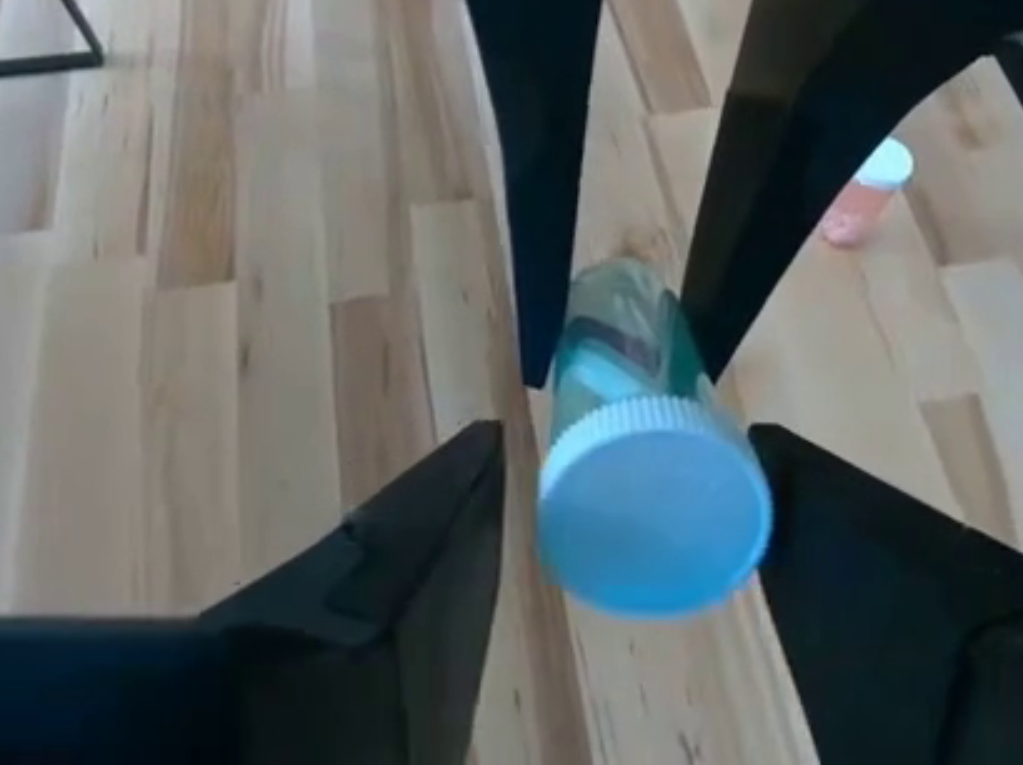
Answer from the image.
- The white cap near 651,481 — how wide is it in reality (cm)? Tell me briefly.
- A gripper closing on the white cap near 651,481 needs an opening of about 2.5 centimetres.
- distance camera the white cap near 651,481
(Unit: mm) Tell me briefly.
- The white cap near 651,481 has a depth from the camera of 87 millimetres.
